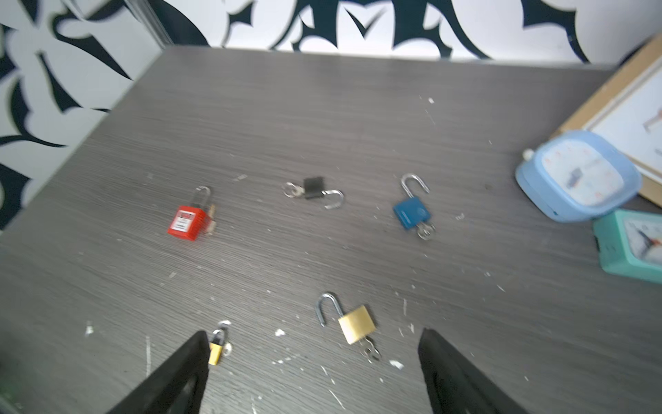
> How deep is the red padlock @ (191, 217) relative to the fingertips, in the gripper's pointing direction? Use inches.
10.1 in
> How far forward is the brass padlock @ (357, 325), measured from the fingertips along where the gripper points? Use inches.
4.7 in
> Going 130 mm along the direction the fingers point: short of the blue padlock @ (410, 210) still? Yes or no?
Yes
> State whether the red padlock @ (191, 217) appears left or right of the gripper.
Left
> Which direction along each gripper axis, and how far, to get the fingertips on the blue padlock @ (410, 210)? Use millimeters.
130 mm right, 54 mm down, 214 mm forward
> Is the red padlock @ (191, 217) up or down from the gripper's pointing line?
Down
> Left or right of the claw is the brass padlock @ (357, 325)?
Right
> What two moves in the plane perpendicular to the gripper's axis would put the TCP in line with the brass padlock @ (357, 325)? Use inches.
2.0 in right, 5.7 in down
